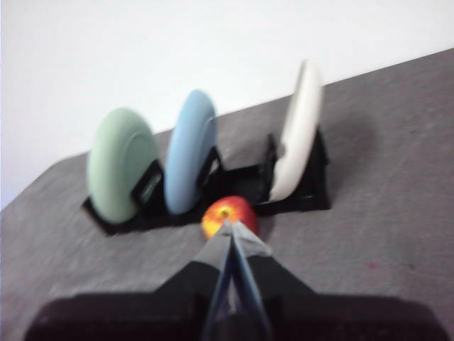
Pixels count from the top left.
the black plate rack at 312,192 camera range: 0.435 m
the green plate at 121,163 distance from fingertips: 0.383 m
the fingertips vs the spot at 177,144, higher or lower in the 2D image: lower
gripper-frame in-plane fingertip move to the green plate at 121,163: 0.164 m to the left and 0.092 m down
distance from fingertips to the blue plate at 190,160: 0.292 m
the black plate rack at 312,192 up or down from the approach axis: down
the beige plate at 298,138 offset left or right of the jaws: 0.072 m to the right
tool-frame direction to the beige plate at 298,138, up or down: down
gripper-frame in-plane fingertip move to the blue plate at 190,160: 0.055 m to the left and 0.068 m down
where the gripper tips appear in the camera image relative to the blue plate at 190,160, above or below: below
